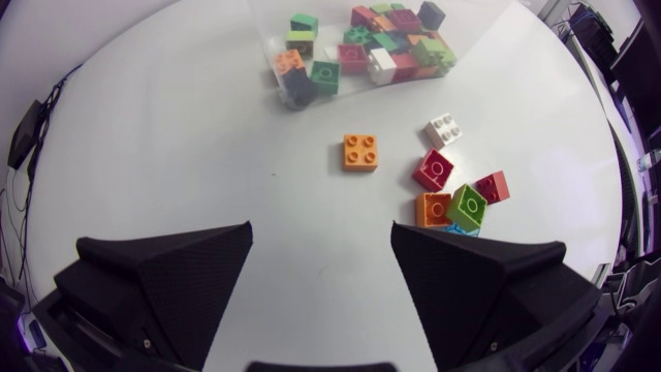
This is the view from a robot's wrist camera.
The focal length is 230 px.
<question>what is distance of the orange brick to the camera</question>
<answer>217 mm</answer>
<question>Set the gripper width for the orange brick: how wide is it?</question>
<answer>32 mm</answer>
